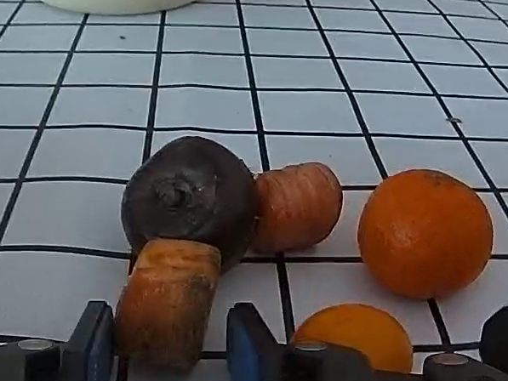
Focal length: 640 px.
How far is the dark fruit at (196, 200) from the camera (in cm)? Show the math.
Actual span ≈ 4.1 cm
Opposite edges: (126, 187), (256, 212)
Span in the image = √((256 - 126)² + (212 - 187)²) = 132 px
Depth = focal length × actual span / span in the image = 640 × 4.1 / 132 = 19.9 cm
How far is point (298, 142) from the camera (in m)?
0.27
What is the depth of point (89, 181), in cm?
24.1
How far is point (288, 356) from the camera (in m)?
0.10
